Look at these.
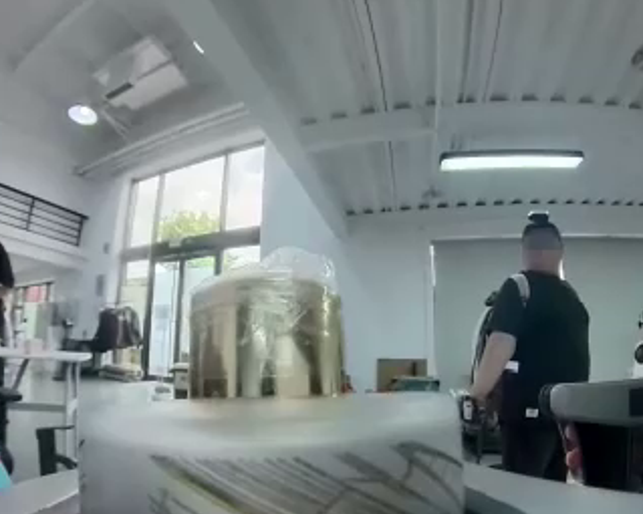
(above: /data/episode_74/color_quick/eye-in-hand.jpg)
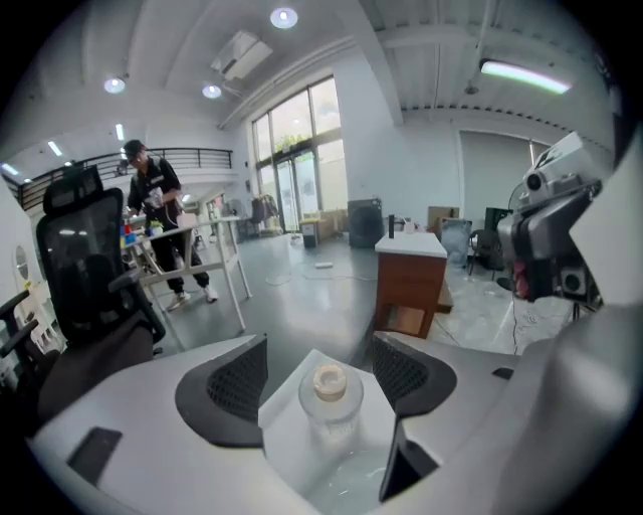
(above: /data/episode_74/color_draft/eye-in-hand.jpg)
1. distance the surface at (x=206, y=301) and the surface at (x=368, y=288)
1.67 metres
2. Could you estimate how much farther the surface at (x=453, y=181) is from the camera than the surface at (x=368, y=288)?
0.72 metres
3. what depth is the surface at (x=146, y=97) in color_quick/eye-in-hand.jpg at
4.84 metres
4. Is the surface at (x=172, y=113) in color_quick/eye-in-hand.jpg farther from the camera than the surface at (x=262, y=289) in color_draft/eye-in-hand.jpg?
yes
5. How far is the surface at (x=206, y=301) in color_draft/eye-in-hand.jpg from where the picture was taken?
1.33 metres
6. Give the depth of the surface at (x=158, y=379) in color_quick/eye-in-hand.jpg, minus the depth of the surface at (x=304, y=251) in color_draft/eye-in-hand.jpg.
1.85 metres
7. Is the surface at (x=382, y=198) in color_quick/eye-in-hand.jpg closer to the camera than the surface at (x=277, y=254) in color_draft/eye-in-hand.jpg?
no
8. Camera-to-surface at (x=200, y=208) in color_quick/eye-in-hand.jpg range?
5.44 metres
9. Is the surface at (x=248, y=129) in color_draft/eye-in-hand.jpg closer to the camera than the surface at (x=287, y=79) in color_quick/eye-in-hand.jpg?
no
